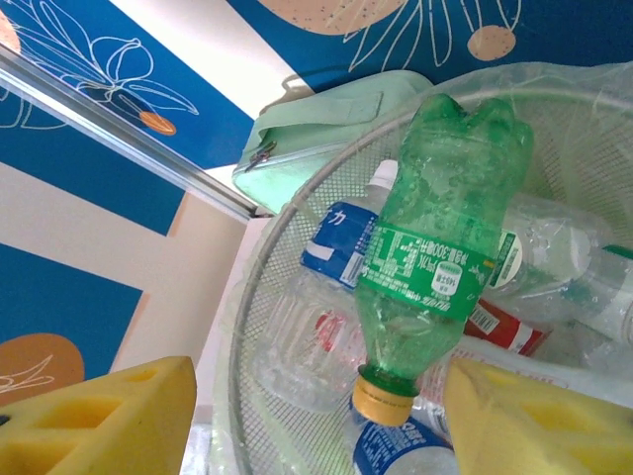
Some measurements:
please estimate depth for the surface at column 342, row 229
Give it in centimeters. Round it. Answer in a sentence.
The surface at column 342, row 229 lies at roughly 22 centimeters from the camera.
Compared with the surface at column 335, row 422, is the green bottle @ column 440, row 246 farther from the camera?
no
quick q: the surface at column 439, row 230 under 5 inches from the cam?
no
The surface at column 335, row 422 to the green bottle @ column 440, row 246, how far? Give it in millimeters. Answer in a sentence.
Measured in 3D, the distance from the surface at column 335, row 422 to the green bottle @ column 440, row 246 is 137 millimeters.
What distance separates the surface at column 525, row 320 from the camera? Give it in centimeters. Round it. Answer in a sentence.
Along the camera's viewing axis, the surface at column 525, row 320 is 20 centimeters out.
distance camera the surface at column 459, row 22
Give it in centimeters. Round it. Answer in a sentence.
From the viewpoint of this photo, the surface at column 459, row 22 is 30 centimeters away.
